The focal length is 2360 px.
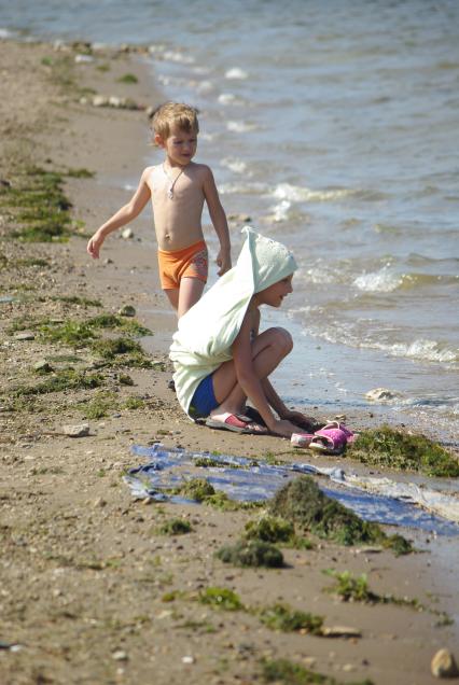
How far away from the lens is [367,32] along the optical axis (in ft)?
185

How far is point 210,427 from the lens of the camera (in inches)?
466

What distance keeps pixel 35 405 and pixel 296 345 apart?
3.90 meters

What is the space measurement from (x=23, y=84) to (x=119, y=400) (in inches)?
1189

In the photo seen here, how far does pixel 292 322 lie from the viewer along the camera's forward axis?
55.5ft

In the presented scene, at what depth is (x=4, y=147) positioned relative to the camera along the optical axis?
1143 inches

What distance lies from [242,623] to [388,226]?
15.4 metres

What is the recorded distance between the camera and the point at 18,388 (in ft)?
41.2

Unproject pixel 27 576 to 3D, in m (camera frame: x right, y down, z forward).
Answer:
(-0.68, 0.79, 8.00)

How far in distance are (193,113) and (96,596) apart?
5835mm

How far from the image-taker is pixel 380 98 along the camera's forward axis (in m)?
39.2

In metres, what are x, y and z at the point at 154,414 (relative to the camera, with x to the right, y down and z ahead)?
(-0.38, 0.37, 12.09)

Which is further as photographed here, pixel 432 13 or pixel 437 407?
pixel 432 13

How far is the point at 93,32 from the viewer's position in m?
66.2

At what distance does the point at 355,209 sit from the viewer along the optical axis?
2442cm

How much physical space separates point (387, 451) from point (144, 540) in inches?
107

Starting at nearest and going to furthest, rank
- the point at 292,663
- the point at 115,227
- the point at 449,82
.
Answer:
1. the point at 292,663
2. the point at 115,227
3. the point at 449,82

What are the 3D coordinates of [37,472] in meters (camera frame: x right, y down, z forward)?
(-0.82, 0.55, 10.04)

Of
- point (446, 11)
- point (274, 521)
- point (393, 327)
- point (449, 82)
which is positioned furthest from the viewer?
point (446, 11)

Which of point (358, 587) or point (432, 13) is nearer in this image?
point (358, 587)

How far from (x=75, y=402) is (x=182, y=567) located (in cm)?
415

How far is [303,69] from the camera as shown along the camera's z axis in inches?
1879

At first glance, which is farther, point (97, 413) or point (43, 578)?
point (97, 413)
